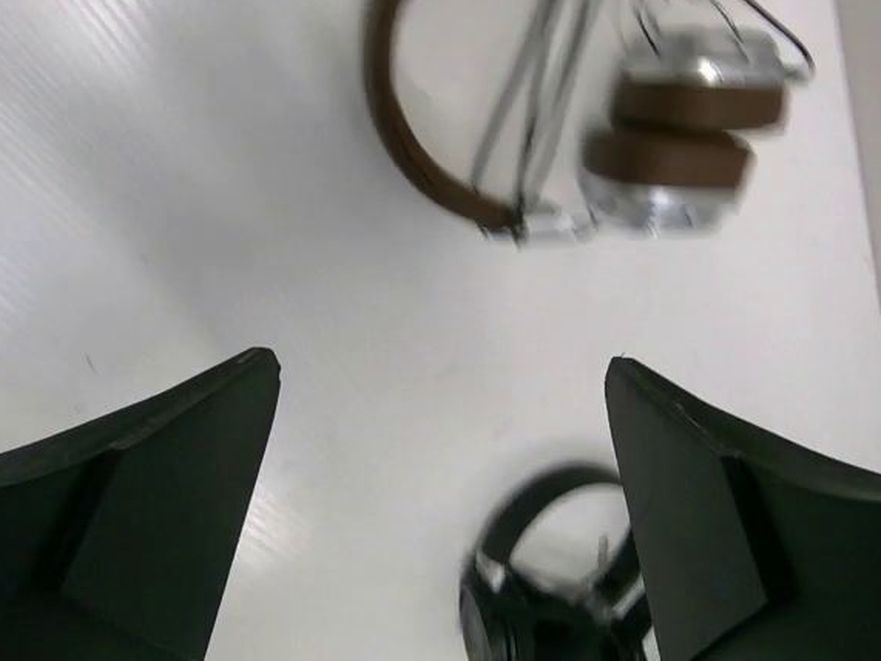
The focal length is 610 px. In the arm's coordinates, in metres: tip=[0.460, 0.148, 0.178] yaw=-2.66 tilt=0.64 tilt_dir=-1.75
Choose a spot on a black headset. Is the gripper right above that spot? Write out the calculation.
Black headset: at (513, 621)
Going straight down, the gripper lands at: (308, 208)
Offset right in the picture: about 0.097 m
Offset up in the picture: about -0.273 m
Picture right, in the arm's axes = (cos(yaw), sin(yaw)) = (cos(-2.66), sin(-2.66)) = (-0.886, -0.463)
Picture up, in the arm's axes = (-sin(yaw), cos(yaw)) = (0.463, -0.886)
Move = offset right * picture right + offset up * picture up = 0.097 * (-0.886, -0.463) + (-0.273) * (0.463, -0.886) = (-0.212, 0.197) m
Goal = tip + move = (0.460, 0.148) + (-0.212, 0.197) = (0.248, 0.345) m
Length of the move = sqrt((-0.212)^2 + 0.197^2) = 0.289 m
Lined up (within 0.02 m)? 0.289 >= 0.02, so no
